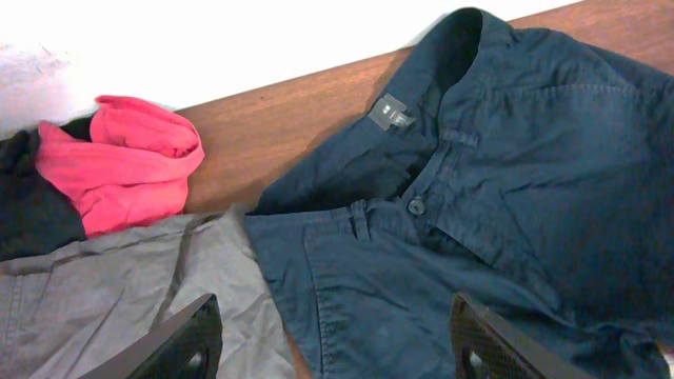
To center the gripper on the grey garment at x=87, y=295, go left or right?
left
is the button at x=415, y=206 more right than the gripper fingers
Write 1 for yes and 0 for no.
1
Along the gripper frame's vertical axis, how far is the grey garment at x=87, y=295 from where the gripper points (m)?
down 0.175 metres
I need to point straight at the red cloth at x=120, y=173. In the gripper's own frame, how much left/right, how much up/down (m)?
left 0.249 metres, down 0.081 metres
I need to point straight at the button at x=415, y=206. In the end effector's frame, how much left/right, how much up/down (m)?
right 0.079 metres, down 0.095 metres
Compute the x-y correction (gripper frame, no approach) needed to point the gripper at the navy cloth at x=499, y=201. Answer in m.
right 0.166 metres, down 0.091 metres
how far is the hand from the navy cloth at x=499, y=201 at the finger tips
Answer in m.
approx. 0.304 metres
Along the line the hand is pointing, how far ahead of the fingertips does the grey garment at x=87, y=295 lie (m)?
approx. 0.191 metres
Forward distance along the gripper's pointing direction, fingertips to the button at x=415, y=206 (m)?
approx. 0.233 metres
